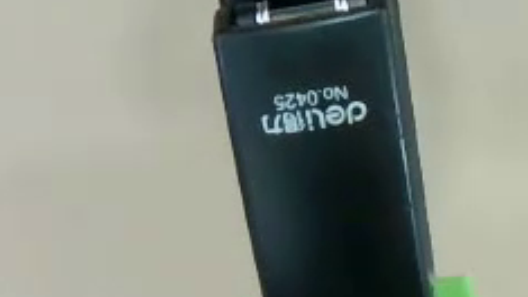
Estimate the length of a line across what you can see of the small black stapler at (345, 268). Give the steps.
True span: about 2.8 cm
Edges: (259, 282), (430, 255)
Span in the image = sqrt((430 - 259)^2 + (282 - 255)^2) = 173 px
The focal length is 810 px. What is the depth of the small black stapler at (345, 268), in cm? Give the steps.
Distance = focal length * true span / span in the image = 810 * 2.8 / 173 = 13.1 cm
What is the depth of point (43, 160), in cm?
40.2
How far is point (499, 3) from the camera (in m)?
0.426
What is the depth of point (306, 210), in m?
0.129
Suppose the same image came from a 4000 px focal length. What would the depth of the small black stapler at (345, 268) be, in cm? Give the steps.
Distance = focal length * true span / span in the image = 4000 * 2.8 / 173 = 64.7 cm
